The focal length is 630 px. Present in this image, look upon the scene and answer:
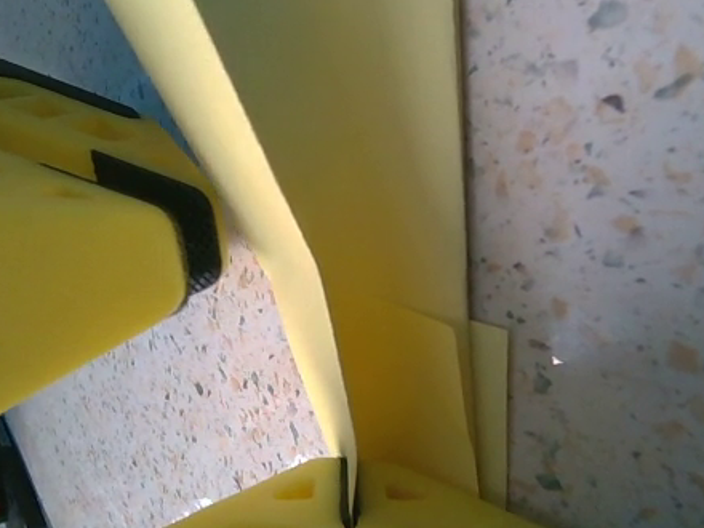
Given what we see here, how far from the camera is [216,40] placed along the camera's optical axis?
0.274ft

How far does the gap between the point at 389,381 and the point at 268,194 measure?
31 millimetres

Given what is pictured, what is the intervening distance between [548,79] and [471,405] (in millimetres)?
40

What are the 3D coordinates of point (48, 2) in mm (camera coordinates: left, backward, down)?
(102, -208, -88)

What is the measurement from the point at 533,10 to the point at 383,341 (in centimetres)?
4.4

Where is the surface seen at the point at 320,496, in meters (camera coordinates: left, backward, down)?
(0.004, -0.078, 0.029)

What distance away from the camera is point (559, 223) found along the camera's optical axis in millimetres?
67

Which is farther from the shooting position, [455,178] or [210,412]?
[210,412]

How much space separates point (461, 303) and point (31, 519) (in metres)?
0.39

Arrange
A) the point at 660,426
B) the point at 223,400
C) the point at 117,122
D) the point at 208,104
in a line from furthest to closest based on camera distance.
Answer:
the point at 223,400 → the point at 117,122 → the point at 208,104 → the point at 660,426

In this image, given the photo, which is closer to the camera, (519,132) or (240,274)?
(519,132)

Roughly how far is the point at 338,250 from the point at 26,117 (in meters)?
0.06

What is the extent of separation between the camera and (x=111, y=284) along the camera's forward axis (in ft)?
0.27

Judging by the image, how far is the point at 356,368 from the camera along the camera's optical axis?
86 mm

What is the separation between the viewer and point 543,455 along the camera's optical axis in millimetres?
73

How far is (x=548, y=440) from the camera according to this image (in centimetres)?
7.2

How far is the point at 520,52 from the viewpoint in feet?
0.22

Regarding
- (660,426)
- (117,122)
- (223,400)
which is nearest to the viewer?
(660,426)

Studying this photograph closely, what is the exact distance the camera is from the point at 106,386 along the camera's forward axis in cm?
21.7

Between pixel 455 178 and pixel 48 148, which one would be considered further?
pixel 48 148

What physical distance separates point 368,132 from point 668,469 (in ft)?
0.16

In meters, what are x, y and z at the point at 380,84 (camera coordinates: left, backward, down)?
(-0.003, -0.076, -0.022)

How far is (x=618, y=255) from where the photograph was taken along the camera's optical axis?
6.2 centimetres
